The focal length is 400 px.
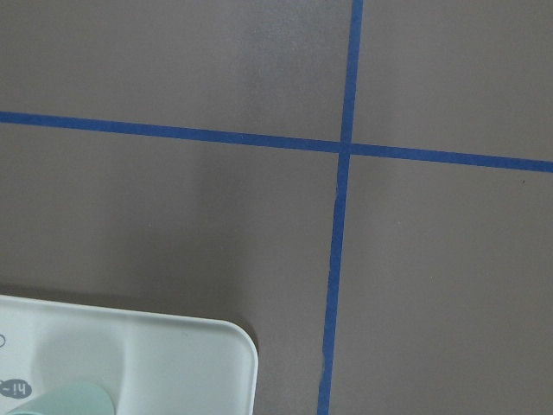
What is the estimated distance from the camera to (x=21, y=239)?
1.141 feet

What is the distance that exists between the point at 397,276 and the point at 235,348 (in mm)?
153

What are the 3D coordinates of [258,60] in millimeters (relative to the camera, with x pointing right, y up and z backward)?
(-16, 130, -358)

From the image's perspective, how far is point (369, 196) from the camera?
1.159ft

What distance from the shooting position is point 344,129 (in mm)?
356

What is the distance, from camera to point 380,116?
0.36 metres

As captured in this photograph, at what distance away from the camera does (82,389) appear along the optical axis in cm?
33.8

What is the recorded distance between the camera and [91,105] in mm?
354

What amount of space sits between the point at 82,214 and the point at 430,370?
0.33 meters

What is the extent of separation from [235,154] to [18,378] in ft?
0.88

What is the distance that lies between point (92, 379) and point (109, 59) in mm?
280

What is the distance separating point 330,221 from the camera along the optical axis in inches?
13.85

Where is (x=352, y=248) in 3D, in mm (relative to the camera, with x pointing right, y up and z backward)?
(67, -37, -351)

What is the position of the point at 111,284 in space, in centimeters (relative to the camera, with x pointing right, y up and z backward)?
(-14.4, -6.8, -34.7)

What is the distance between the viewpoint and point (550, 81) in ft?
1.18

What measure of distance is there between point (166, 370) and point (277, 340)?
0.10 m

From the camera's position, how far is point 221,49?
0.36 metres

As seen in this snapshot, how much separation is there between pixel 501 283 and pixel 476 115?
15.1cm
